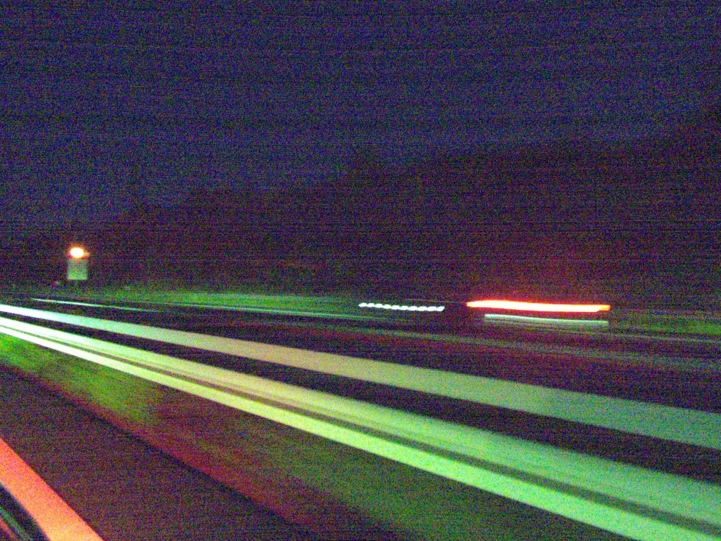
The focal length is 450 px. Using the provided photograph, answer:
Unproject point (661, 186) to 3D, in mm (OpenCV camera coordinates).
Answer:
(15200, -4140, 22940)

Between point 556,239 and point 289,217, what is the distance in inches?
957

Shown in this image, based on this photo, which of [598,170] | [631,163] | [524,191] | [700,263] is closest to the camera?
[700,263]

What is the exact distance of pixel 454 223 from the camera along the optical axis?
101ft

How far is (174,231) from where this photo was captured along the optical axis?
192ft

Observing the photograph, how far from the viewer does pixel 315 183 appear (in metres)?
41.8

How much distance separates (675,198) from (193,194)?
53125mm

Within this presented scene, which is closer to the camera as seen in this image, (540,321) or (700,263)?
(540,321)

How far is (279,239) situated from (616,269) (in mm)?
28029

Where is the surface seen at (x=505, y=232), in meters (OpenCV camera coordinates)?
(9.14, -2.31, 28.55)

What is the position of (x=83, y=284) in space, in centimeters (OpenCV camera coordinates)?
(-4456, 224, 7151)

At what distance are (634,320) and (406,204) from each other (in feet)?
76.0

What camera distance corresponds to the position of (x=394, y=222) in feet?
108

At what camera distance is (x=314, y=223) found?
39.3 m

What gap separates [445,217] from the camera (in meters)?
31.5

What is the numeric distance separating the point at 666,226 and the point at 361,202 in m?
21.1

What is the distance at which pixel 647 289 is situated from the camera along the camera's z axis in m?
21.5

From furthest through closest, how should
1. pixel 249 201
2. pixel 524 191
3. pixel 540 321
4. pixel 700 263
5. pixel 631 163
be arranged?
pixel 249 201 > pixel 524 191 > pixel 631 163 > pixel 700 263 > pixel 540 321

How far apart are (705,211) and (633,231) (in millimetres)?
2945

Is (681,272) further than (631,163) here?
No

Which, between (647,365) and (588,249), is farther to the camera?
(588,249)

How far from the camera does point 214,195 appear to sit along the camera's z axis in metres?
54.9

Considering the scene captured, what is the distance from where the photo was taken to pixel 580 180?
2585 centimetres
